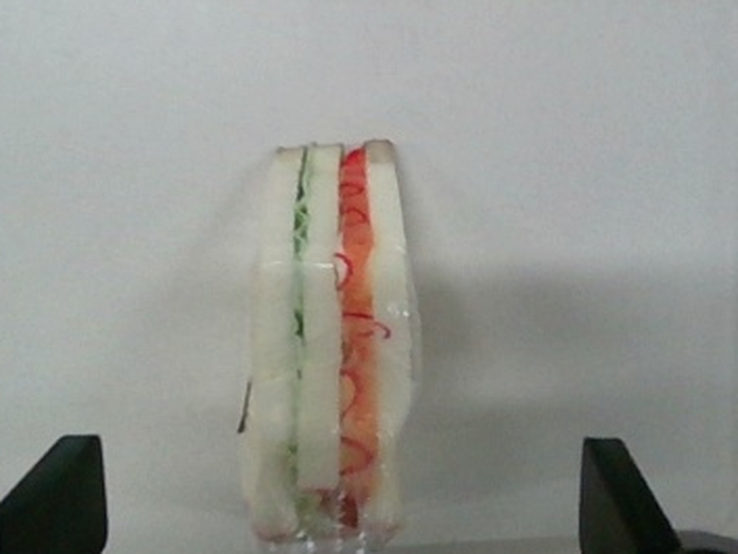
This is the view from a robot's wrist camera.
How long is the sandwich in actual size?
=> 142 mm
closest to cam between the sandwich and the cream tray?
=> the sandwich
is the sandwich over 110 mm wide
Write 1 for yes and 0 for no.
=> 0
